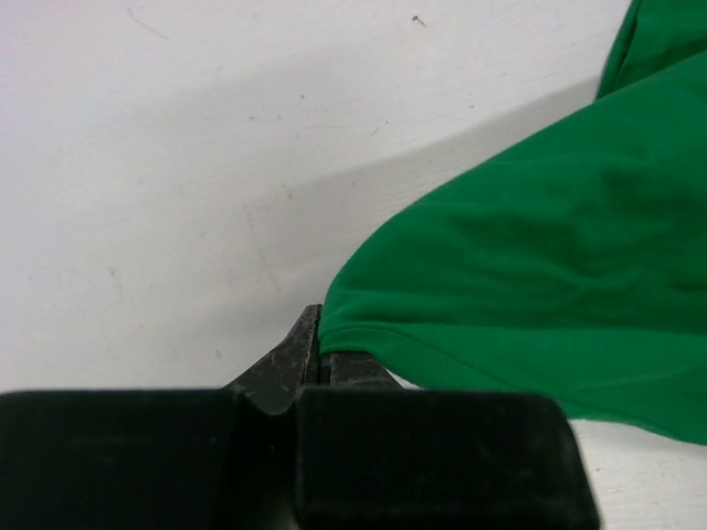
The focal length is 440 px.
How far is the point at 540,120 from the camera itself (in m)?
0.268

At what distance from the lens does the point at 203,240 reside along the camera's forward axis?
299mm

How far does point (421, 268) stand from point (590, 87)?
163mm

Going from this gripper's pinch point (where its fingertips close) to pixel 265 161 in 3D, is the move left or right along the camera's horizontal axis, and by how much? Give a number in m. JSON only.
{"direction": "left", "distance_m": 0.048}

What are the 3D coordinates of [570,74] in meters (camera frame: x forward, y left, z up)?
(0.265, -0.139, 0.120)

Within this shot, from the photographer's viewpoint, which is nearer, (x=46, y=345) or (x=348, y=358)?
(x=348, y=358)

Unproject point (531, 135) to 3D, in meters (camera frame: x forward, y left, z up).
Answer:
(0.245, -0.106, 0.076)

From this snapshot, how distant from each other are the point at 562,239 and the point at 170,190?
0.836 feet

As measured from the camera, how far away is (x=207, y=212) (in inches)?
11.76

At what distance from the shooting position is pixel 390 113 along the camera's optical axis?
0.281 m

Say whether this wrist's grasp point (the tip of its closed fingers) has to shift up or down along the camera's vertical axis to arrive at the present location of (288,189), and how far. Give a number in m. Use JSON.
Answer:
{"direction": "up", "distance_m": 0.070}

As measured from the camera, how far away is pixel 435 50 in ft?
0.908

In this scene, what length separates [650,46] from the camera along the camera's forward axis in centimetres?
25.1

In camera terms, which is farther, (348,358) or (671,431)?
(671,431)

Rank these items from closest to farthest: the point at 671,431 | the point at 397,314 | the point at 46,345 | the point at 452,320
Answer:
the point at 397,314 < the point at 452,320 < the point at 671,431 < the point at 46,345

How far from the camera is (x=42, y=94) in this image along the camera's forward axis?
31.6cm

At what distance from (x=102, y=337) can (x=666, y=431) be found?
37.3 centimetres

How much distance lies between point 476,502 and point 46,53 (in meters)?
0.406

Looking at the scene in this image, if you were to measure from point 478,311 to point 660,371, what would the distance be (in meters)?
0.115

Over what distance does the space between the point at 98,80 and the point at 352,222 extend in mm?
213

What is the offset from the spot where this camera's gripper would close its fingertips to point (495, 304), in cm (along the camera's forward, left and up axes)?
(9.0, -8.8, -0.3)

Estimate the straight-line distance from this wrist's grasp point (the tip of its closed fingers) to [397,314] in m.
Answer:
0.059

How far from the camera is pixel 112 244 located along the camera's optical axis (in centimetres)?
30.9

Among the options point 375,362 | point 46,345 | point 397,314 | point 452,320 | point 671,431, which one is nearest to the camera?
point 375,362

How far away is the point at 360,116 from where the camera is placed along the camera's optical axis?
0.284 m

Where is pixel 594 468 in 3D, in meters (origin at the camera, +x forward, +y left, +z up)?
(0.266, -0.155, -0.124)

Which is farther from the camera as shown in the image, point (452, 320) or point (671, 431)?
point (671, 431)
